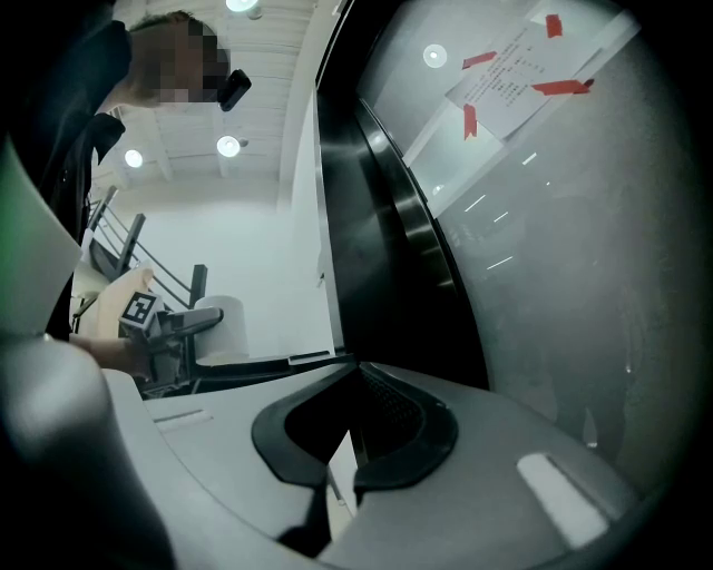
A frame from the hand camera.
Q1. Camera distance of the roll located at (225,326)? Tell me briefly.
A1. Looks like 0.216 metres.

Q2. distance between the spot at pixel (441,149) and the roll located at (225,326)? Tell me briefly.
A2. About 0.563 metres, straight-line.

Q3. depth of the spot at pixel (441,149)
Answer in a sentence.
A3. Its depth is about 0.317 metres.

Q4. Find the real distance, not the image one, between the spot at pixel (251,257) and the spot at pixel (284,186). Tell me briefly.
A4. Just about 2.402 metres.

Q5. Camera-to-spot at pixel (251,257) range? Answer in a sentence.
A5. The spot at pixel (251,257) sits about 3.333 metres away.

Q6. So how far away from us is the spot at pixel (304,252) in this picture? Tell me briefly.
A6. Roughly 1.029 metres.

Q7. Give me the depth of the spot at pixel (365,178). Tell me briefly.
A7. About 0.482 metres.

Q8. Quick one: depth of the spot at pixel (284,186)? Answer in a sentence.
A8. The depth is 4.279 metres.

